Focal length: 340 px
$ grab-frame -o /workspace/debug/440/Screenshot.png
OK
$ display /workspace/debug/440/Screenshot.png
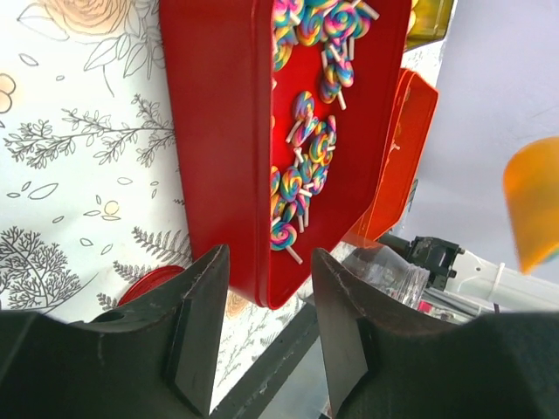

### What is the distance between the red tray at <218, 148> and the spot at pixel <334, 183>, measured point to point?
Roughly 20.2 centimeters.

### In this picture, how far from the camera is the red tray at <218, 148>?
Roughly 16.6 centimeters.

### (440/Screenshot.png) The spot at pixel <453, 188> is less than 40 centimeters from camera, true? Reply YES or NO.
NO.

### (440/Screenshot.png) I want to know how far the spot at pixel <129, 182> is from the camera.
Roughly 16.7 centimeters.

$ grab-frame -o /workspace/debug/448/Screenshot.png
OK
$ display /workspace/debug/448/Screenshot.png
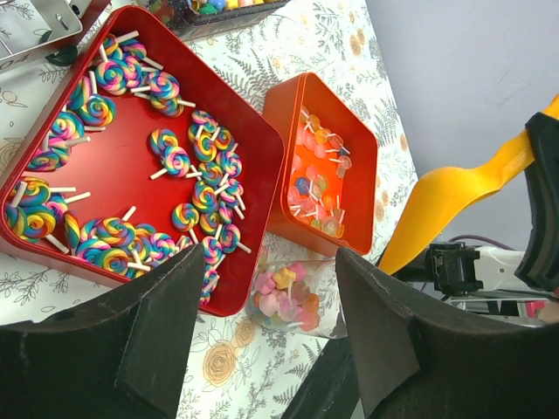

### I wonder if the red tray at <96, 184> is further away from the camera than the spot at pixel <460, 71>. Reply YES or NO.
NO.

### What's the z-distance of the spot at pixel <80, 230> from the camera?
Roughly 24.6 centimeters.

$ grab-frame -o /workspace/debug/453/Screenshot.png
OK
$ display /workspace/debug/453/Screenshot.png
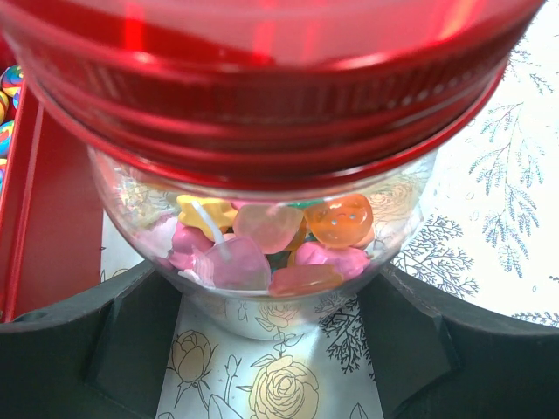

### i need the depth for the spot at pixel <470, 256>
Roughly 15.5 centimeters.

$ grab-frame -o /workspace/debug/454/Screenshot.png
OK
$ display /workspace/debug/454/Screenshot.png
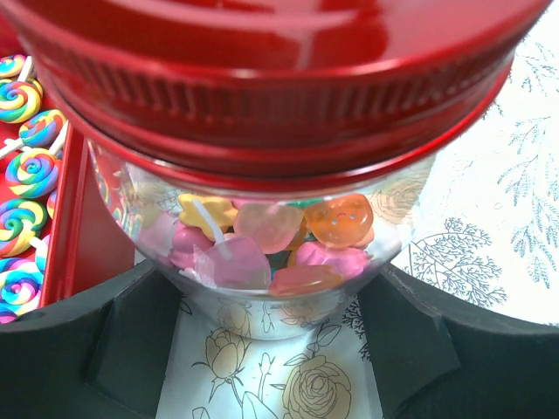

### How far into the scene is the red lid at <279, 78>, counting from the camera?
Roughly 4.0 centimeters.

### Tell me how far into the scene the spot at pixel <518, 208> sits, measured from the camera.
Roughly 17.0 centimeters.

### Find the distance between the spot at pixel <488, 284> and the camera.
Roughly 15.3 centimeters.

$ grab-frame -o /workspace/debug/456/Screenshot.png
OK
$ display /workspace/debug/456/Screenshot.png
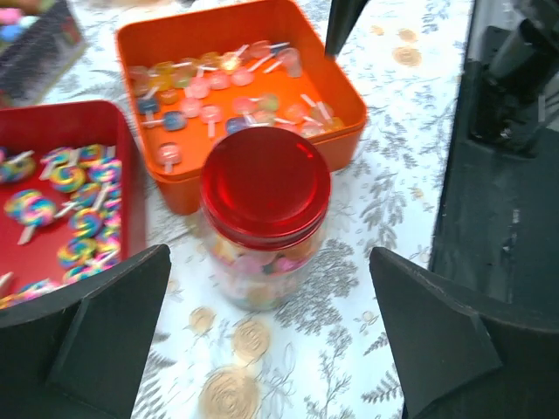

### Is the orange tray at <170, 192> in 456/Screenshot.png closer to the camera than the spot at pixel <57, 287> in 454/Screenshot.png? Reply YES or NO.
NO.

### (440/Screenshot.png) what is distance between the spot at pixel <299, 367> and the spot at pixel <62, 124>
Roughly 48.9 centimeters.

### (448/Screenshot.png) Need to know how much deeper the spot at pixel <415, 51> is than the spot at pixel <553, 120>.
Roughly 46.5 centimeters.

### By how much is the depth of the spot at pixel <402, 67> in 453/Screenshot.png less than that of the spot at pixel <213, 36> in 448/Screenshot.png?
32.8 centimeters.

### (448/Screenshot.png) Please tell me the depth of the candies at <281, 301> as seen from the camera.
Roughly 33.9 centimeters.

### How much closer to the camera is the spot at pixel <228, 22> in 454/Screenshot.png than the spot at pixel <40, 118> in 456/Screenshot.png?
22.9 centimeters.

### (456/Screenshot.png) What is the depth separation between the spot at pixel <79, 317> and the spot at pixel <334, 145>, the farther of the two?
Roughly 20.1 centimeters.

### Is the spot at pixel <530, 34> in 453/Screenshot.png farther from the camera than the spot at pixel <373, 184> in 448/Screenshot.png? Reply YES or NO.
NO.

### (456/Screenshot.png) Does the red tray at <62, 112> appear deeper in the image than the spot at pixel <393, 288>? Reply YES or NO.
YES.

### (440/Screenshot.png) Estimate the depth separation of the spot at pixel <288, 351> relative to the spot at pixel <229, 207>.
Roughly 27.3 centimeters.

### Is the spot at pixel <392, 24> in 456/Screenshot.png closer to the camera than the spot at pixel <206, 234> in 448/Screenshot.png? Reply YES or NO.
NO.

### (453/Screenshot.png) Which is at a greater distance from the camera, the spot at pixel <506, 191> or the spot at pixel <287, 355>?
The spot at pixel <506, 191>.

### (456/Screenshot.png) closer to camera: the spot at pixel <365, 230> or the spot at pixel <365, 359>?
The spot at pixel <365, 359>.

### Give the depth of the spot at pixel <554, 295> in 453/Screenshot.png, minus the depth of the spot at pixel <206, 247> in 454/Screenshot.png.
8.0 centimeters.

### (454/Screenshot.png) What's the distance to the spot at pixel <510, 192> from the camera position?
Roughly 17.4 centimeters.

